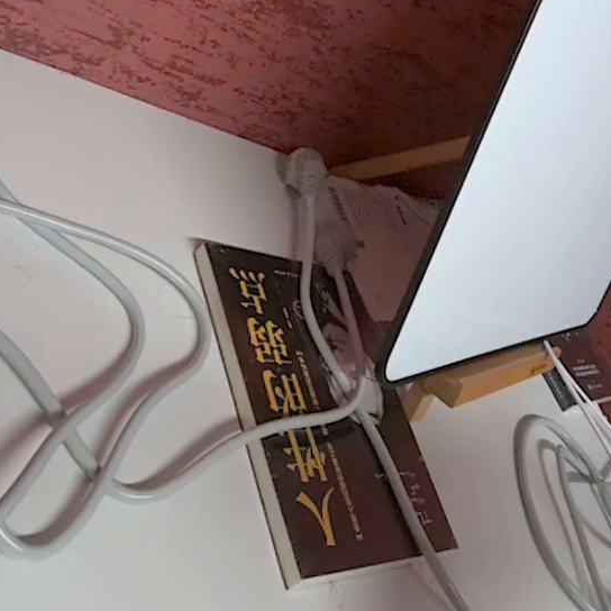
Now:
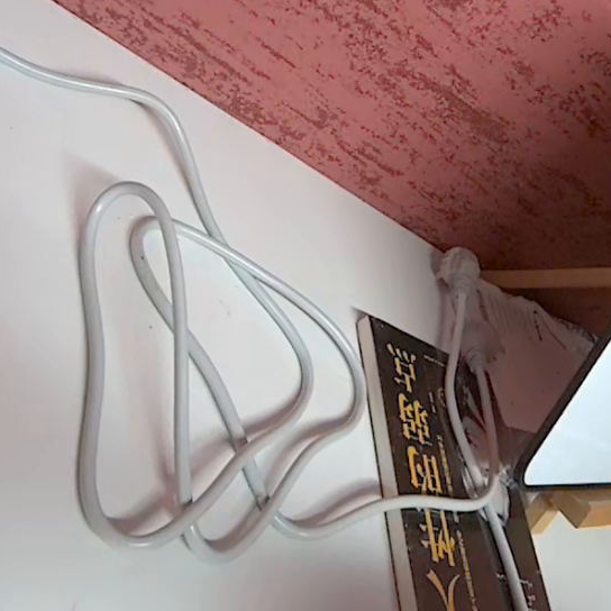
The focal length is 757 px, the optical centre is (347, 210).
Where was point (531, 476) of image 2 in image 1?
[396, 369]
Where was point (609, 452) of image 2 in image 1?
[479, 320]
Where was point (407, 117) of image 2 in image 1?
[213, 19]
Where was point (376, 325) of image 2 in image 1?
[215, 250]
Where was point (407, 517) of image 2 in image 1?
[269, 445]
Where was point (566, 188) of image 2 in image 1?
[402, 64]
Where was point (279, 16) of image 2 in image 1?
out of view
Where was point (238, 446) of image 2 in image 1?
[56, 421]
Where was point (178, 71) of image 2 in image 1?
out of view
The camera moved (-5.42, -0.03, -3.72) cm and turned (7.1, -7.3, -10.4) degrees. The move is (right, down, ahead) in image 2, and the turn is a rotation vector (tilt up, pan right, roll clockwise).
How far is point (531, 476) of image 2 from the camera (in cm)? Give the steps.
Same point in image 1: (396, 369)
Lens distortion: small, but non-square pixels can throw off triangulation
Estimated depth ≈ 49.3 cm
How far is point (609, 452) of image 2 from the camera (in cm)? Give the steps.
Same point in image 1: (479, 320)
Lens distortion: small, but non-square pixels can throw off triangulation
Estimated depth ≈ 55.1 cm
